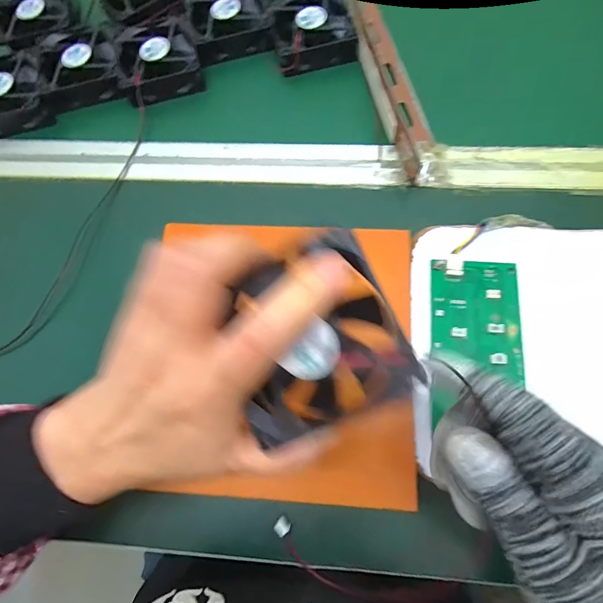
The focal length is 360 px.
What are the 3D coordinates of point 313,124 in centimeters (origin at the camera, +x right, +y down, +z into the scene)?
(1.4, -19.4, 39.4)

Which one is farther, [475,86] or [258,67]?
[475,86]

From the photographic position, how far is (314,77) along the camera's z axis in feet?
1.225

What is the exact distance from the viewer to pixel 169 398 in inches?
5.87

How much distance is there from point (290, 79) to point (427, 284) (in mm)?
264

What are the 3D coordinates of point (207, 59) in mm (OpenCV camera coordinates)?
(-96, -247, 368)

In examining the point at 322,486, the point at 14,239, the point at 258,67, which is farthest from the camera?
the point at 14,239

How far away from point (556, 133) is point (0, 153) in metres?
0.681

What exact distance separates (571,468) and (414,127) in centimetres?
30.3

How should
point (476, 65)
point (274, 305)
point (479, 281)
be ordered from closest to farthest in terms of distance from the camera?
point (274, 305)
point (479, 281)
point (476, 65)

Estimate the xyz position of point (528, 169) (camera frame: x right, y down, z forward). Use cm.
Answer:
(20.1, -11.7, 31.9)

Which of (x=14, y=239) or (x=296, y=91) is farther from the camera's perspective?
(x=14, y=239)

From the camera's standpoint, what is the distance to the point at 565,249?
0.916 ft

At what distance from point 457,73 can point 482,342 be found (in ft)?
1.452

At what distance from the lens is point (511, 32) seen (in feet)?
1.598

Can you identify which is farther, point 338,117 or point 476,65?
point 476,65

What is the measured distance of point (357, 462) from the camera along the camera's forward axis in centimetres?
24.6

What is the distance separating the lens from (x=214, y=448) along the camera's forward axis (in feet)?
0.537

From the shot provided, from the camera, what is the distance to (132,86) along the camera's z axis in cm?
35.0

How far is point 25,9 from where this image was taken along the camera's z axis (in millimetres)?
387

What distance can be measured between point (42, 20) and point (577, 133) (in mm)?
653

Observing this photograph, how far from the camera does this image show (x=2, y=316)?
22.51 inches

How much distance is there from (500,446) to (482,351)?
0.116m
